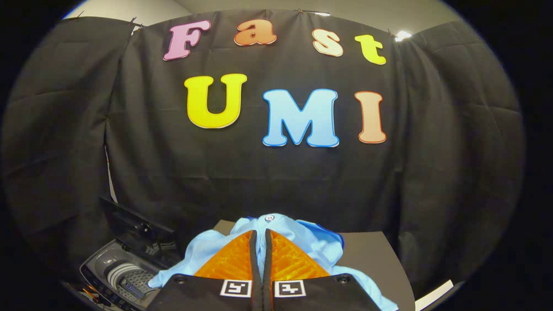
A string stretched from the small round button @ (269,218) to the black cloth wall @ (260,176) would measure 716 millimeters.
In the real scene, the small square black-and-white coded marker @ (236,288) and the dark flat tabletop @ (376,264) are separated by 316 millimeters, point to point.
The vector from the spot at (377,46) to the spot at (343,133) has a length of 682 millimeters.
